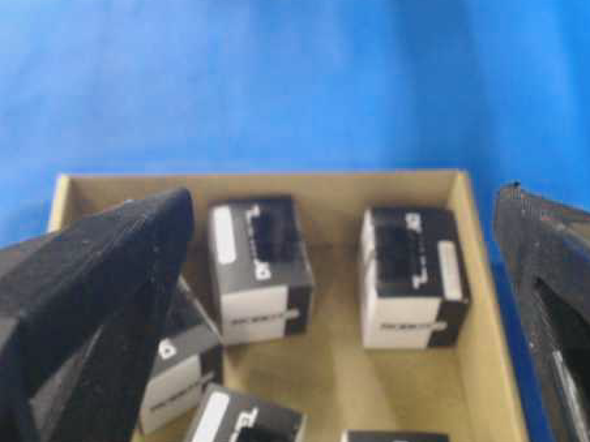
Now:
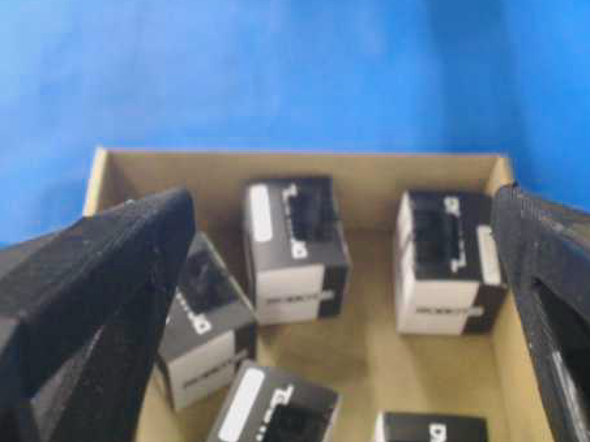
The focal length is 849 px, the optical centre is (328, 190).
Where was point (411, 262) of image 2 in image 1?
[374, 279]
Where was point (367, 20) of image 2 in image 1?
[330, 33]
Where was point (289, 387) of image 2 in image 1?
[253, 410]
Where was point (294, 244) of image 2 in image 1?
[257, 265]
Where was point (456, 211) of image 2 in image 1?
[417, 228]
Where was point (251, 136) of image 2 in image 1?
[215, 154]
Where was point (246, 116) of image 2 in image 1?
[210, 134]
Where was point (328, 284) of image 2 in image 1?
[292, 304]
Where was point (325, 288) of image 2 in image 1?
[290, 308]
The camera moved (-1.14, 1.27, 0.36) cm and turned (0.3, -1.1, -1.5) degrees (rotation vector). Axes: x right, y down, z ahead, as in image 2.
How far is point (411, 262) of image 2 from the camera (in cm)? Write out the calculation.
Match in image 1: (374, 279)
Lens distortion: small
Without the rotation = (374, 279) rotated by (-0.3, 1.1, 1.5) degrees = (388, 285)
Shift in x = 388 - 411 = -23 px
Pixels from centre = 388 - 328 = 60 px
Depth = (focal length * move right - pixels from centre * move ahead) / shift = (849 * (-1.14) - 60 * 0.36) / (-23) = (-967.86 - 21.6) / (-23) = -989.46 / (-23) = 43.0 cm
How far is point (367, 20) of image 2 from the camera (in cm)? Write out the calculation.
Match in image 1: (330, 33)
Lens distortion: small
Without the rotation = (330, 33) rotated by (-0.3, 1.1, 1.5) degrees = (350, 38)
Shift in y = 38 - 20 = 18 px
Pixels from centre = 38 - 190 = -152 px
Depth = (focal length * move down - pixels from centre * move ahead) / shift = (849 * 1.27 - (-152) * 0.36) / 18 = (1078.23 - (-54.72)) / 18 = 1132.95 / 18 = 62.9 cm
